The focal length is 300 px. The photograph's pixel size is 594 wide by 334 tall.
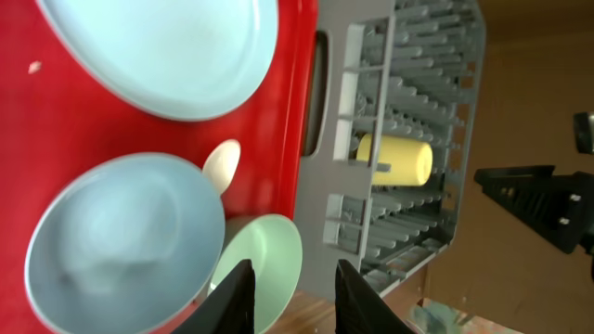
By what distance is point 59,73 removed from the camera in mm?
183

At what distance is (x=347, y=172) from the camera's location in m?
0.326

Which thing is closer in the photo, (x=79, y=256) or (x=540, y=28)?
(x=79, y=256)

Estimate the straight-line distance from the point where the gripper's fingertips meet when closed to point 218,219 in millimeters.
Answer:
150

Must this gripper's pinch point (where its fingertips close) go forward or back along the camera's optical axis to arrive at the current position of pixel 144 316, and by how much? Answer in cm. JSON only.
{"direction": "forward", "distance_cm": 11.1}

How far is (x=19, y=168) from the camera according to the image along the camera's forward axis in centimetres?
17.4

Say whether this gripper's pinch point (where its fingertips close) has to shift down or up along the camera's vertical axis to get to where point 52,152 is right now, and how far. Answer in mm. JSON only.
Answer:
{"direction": "up", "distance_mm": 43}

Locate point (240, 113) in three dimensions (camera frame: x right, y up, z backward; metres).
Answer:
(-0.055, 0.053, -0.292)

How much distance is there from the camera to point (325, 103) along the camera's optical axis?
0.342m

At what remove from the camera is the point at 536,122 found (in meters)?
0.744

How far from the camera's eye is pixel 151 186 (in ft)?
0.758

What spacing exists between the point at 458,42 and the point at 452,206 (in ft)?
1.177

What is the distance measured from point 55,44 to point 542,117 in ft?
3.080

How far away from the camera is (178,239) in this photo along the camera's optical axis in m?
0.249

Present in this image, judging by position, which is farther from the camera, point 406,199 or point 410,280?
point 410,280

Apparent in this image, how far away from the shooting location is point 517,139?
0.768 meters

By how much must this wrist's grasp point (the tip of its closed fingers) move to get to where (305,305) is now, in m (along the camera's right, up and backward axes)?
(0.013, -0.163, -0.332)

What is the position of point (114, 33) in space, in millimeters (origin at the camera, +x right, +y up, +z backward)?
(-122, 90, -199)

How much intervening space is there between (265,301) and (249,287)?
25.6 centimetres

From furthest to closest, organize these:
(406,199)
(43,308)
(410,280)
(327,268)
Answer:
1. (410,280)
2. (406,199)
3. (327,268)
4. (43,308)

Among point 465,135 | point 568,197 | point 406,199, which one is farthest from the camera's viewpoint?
point 465,135

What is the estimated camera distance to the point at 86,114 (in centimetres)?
19.6

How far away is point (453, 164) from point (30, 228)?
28.74 inches

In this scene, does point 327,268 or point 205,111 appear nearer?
point 205,111

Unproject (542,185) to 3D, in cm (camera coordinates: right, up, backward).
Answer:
(21.1, -1.5, -25.6)

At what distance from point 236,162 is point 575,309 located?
34.64 inches

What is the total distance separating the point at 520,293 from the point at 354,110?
2.517ft
